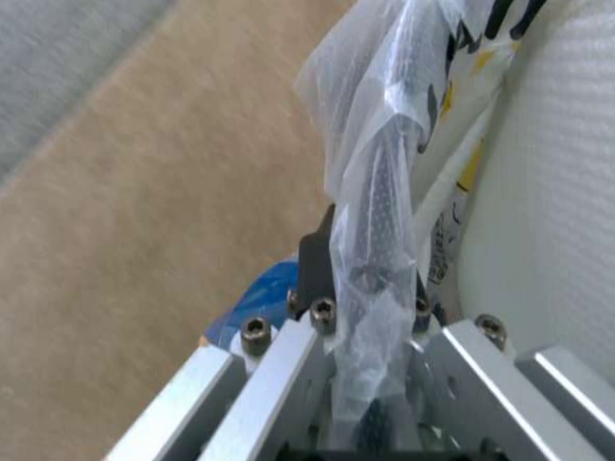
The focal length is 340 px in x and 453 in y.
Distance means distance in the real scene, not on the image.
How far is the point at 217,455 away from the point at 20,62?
59.2 centimetres

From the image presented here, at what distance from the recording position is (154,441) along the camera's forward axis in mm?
65

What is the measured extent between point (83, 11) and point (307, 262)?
582 millimetres

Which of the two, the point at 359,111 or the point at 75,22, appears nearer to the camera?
the point at 359,111

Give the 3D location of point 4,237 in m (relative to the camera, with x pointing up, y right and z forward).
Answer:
(-0.006, -0.343, 0.391)

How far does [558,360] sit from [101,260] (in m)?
0.44

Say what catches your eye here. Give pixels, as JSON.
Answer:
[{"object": "lettered plastic bag", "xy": [390, 144]}]

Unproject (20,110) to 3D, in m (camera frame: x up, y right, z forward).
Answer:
(0.118, -0.373, 0.449)

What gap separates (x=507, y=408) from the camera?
0.07 metres

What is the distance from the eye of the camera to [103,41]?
506mm

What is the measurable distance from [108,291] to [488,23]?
0.41 m

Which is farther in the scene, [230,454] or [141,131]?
[141,131]

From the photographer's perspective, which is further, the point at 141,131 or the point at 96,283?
the point at 141,131

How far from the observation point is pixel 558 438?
6.1 cm

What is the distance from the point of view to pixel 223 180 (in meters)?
0.46

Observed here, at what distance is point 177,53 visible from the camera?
0.52 m

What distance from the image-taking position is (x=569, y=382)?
72mm

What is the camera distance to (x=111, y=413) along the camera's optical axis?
350 mm
